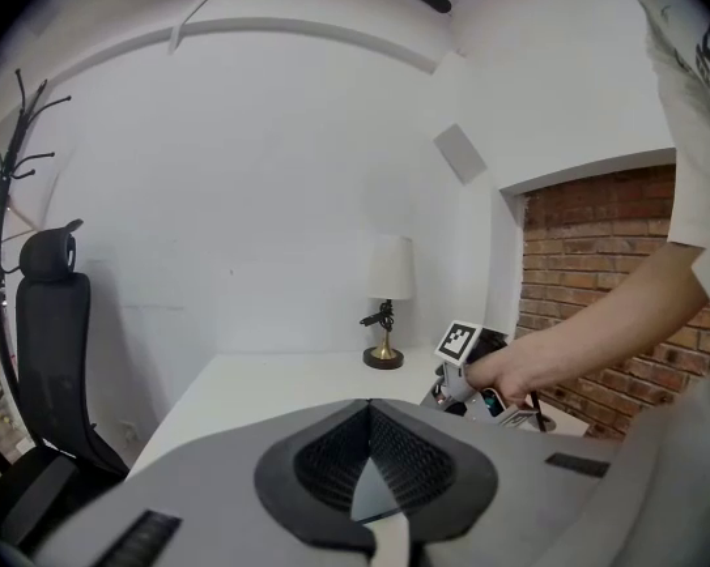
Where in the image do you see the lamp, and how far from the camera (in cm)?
(390,277), 53.4 cm

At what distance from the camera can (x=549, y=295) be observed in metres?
0.560

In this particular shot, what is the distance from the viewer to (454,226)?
0.785 meters

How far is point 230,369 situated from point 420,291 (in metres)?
0.695

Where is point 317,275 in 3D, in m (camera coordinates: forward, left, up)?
(0.644, 0.125, 0.028)

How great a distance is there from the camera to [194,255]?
54.0cm

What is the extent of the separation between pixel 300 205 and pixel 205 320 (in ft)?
1.583

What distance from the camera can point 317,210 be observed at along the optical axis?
2.091 ft

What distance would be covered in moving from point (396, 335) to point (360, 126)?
0.830 meters

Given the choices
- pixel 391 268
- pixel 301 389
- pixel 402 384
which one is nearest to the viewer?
pixel 301 389

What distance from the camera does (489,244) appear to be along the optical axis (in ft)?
2.152

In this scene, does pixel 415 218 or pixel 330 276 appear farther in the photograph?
pixel 415 218

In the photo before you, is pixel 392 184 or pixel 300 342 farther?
pixel 392 184

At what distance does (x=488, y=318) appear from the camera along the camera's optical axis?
0.665 meters

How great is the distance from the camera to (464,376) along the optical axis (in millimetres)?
211

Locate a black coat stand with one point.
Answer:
[13,149]

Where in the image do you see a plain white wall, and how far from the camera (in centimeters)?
(250, 199), 58.0 centimeters

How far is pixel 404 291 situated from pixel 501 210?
0.580 m

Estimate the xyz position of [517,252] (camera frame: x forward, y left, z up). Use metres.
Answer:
(0.697, -0.696, 0.145)

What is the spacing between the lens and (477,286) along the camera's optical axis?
0.697 metres
